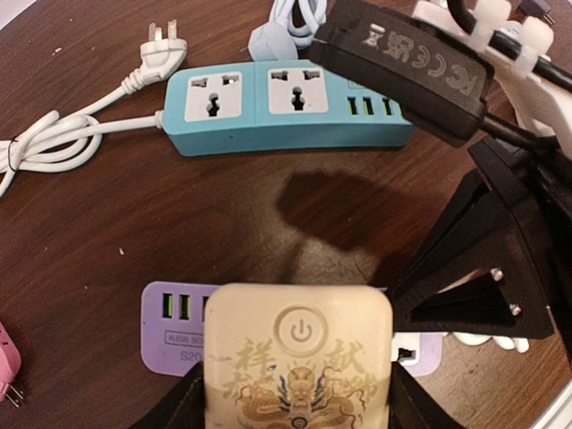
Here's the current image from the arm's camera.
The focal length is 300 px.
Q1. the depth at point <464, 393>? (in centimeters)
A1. Roughly 16.1 cm.

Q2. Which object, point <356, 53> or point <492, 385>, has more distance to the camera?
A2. Probably point <492, 385>.

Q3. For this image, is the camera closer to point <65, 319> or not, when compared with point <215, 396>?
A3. no

